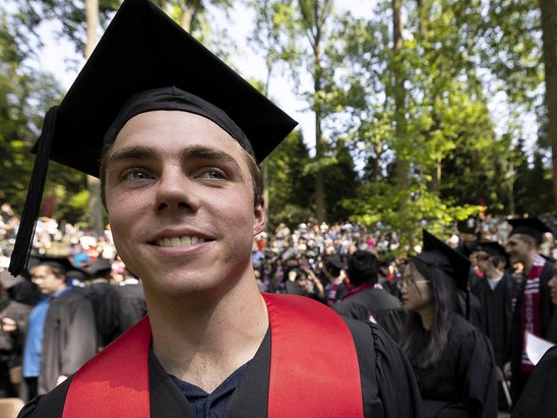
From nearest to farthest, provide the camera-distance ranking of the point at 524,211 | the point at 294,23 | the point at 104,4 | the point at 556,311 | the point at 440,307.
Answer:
the point at 440,307 < the point at 556,311 < the point at 104,4 < the point at 294,23 < the point at 524,211

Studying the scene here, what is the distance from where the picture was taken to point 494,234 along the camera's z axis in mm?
25714

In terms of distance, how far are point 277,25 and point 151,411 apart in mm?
24739

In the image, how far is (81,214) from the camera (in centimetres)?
4346

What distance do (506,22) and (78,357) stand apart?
8.41 m

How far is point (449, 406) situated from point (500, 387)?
4.68 metres

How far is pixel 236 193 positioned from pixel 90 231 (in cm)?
1267

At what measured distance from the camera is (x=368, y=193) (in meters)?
10.2

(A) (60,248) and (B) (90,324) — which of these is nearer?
(B) (90,324)

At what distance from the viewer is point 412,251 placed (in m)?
9.10

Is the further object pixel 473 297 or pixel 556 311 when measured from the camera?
pixel 473 297

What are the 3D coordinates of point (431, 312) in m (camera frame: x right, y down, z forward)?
(1.16, 0.79, 3.67)

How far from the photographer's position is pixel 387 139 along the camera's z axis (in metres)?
9.40

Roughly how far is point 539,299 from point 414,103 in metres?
4.77

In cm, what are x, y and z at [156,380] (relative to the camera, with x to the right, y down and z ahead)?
(-34, 48, 132)

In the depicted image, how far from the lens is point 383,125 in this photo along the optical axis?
9.50m

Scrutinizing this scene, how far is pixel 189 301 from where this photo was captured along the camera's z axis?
4.10 ft

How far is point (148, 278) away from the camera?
4.00ft

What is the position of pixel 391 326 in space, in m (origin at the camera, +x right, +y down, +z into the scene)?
(1.24, 1.30, 5.30)

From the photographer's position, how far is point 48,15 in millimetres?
14172

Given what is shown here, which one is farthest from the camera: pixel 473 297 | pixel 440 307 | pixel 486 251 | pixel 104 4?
pixel 104 4

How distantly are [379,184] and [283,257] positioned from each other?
7.98 meters

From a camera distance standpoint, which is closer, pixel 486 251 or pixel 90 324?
pixel 90 324
